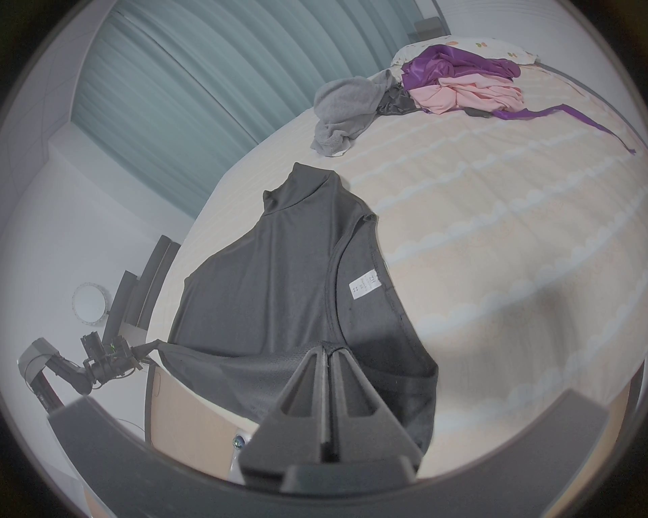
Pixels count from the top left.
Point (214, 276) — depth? 15.0 inches, roughly.
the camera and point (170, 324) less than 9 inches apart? No
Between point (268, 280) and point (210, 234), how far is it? Roughly 19.5 inches.
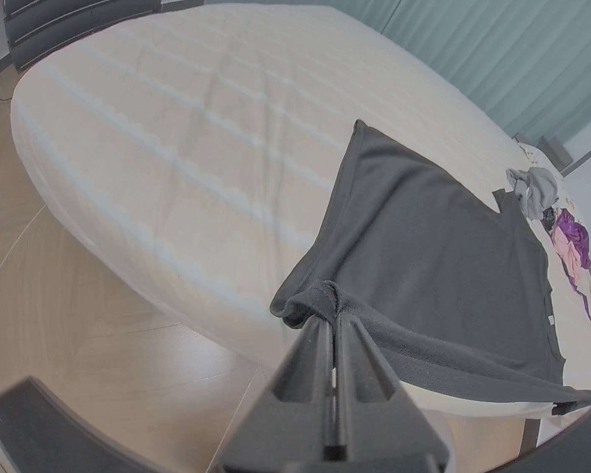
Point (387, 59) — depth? 22.7 inches, roughly.
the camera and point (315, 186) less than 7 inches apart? No
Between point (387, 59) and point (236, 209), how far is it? Roughly 31.3 inches.
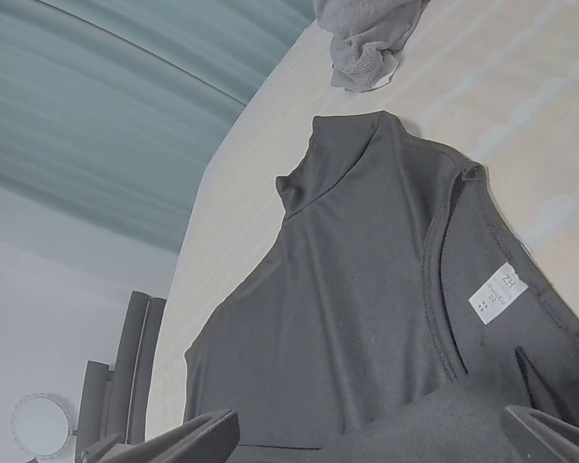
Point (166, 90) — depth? 63.3 inches, roughly.
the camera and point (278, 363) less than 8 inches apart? No
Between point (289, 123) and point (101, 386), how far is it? Roughly 91.6 inches.
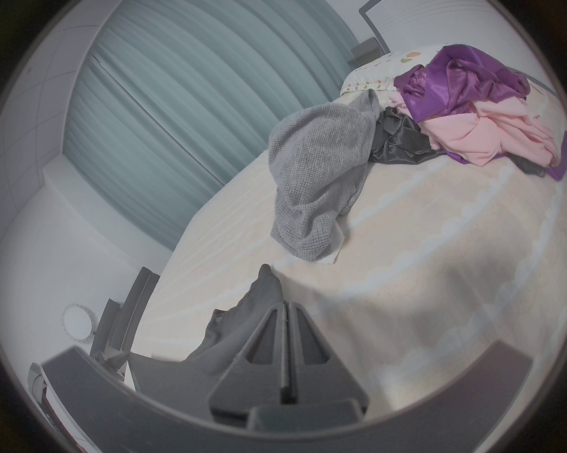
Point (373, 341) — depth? 3.6 inches, roughly.
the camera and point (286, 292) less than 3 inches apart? No
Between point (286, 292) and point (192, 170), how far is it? Roughly 62.4 inches.
